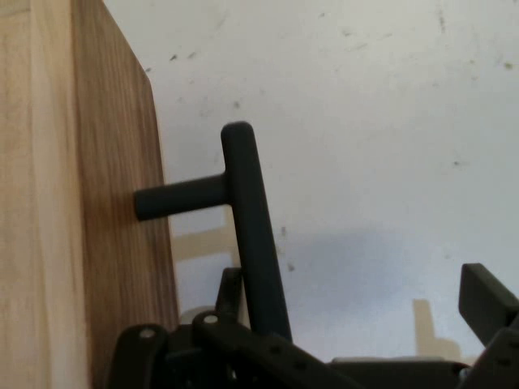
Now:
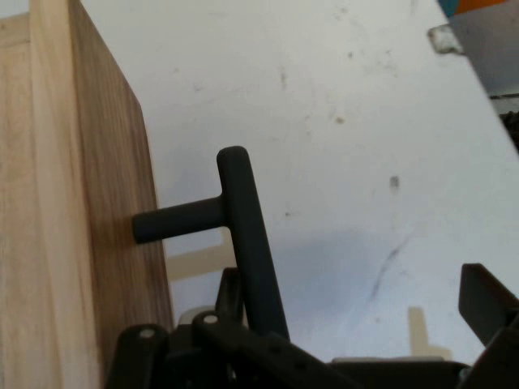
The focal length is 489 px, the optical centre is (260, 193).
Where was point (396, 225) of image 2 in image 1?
out of view
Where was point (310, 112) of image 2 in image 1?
[474, 57]
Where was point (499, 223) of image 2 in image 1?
out of view
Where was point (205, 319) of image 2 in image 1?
on the gripper
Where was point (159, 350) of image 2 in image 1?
on the gripper
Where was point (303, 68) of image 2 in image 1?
[462, 12]
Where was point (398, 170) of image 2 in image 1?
out of view
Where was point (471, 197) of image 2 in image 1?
out of view
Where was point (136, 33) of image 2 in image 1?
out of view
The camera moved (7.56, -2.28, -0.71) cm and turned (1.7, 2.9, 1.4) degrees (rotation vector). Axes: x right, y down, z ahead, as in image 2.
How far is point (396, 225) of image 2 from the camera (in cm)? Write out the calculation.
Match in image 1: out of view, so can't triangulate
Depth ≈ 26.9 cm
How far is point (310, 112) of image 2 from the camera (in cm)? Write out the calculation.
Match in image 1: (474, 57)
Lens distortion: small
Corrected for the turn = (474, 57) rotated by (-1.7, -2.9, -1.4) degrees = (441, 70)
Shift in x = 441 − 310 = 131 px
Pixels from centre = 441 − 260 = 181 px
Depth = (focal length × move right − pixels from centre × move ahead) / shift = (489 × 7.56 − 181 × (-0.71)) / 131 = (3696.84 − (-128.51)) / 131 = 3825.35 / 131 = 29.2 cm
